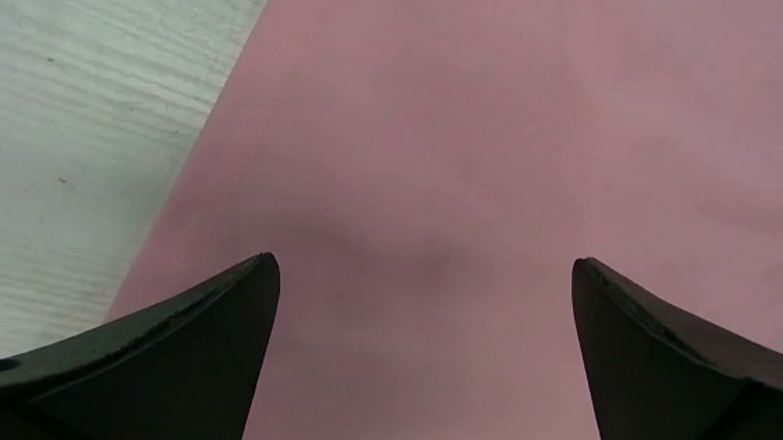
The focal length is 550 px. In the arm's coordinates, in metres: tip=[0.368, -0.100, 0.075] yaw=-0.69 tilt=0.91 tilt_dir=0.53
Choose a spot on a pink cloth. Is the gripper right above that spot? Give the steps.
Pink cloth: at (511, 69)
Going straight down, the gripper lands at: (368, 241)
Offset right in the picture ≈ 0.058 m
Offset up in the picture ≈ 0.067 m
Picture right, in the arm's axes = (cos(yaw), sin(yaw)) = (cos(-0.69), sin(-0.69)) = (0.771, -0.637)
Picture up, in the arm's axes = (-sin(yaw), cos(yaw)) = (0.637, 0.771)
Move = offset right · picture right + offset up · picture up = 0.058 · (0.771, -0.637) + 0.067 · (0.637, 0.771) = (0.087, 0.015) m
New position = tip + move = (0.368, -0.100) + (0.087, 0.015) = (0.455, -0.085) m
Length of the move = √(0.087² + 0.015²) = 0.088 m
Lined up (within 0.02 m)? 0.088 ≥ 0.02, so no
